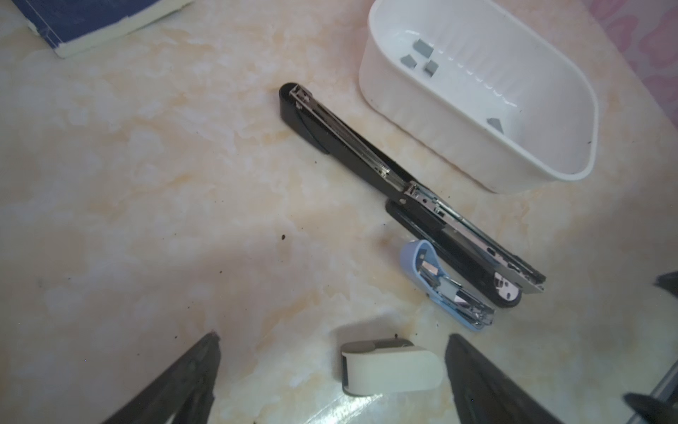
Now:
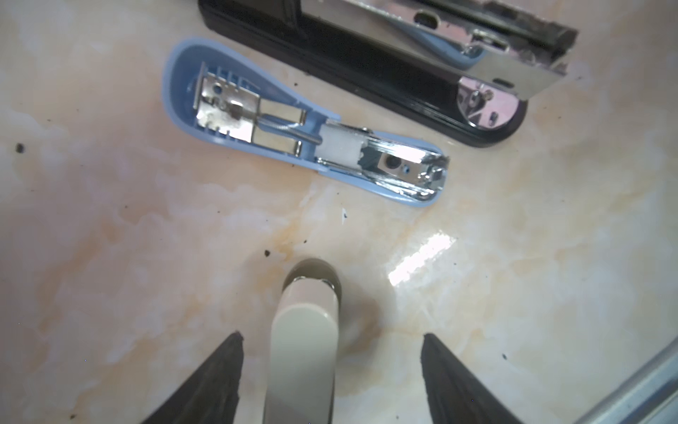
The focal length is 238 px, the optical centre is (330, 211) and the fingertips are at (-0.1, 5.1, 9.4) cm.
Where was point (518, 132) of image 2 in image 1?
[517, 306]
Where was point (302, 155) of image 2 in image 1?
[432, 288]
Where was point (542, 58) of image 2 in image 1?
[533, 281]
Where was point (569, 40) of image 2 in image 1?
[543, 278]
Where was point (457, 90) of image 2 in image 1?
[493, 278]
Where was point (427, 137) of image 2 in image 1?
[479, 295]
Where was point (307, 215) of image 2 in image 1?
[418, 319]
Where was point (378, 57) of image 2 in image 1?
[463, 253]
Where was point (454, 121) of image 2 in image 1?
[492, 291]
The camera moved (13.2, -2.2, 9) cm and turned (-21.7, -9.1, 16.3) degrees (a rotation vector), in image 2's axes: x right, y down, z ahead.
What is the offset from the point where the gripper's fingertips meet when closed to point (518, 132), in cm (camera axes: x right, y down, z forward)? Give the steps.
Match in image 1: (517, 306)
Lens distortion: small
Without the rotation = (517, 306) rotated by (21.7, 9.1, -16.3) degrees = (587, 152)
Shift in x = 587 - 518 = 69 px
Pixels from centre = 587 - 330 = 257 px
Depth = (focal length × move right - pixels from centre × move ahead) / shift = (238 × 13.2 - 257 × 9) / 69 = (3141.6 - 2313) / 69 = 828.6 / 69 = 12.0 cm
Right of the camera ≈ 9.6 cm
Down from the camera ≈ -3.7 cm
From the fingertips = (right, down, depth) - fingertips = (9.6, -3.7, 12.0) - (-0.1, 5.1, 9.4) = (9.7, -8.8, 2.6) cm
Between the fingers? no
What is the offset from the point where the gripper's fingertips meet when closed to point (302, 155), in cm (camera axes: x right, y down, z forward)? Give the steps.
Match in image 1: (432, 288)
Lens distortion: small
Without the rotation = (432, 288) rotated by (21.7, 9.1, -16.3) degrees = (483, 160)
Shift in x = 483 - 302 = 181 px
Pixels from centre = 483 - 330 = 153 px
Depth = (focal length × move right - pixels from centre × move ahead) / shift = (238 × 13.2 - 153 × 9) / 181 = (3141.6 - 1377) / 181 = 1764.6 / 181 = 9.7 cm
Right of the camera ≈ -1.1 cm
Down from the camera ≈ -2.1 cm
From the fingertips = (right, down, depth) - fingertips = (-1.1, -2.1, 9.7) - (-0.1, 5.1, 9.4) = (-1.0, -7.2, 0.3) cm
Between the fingers? no
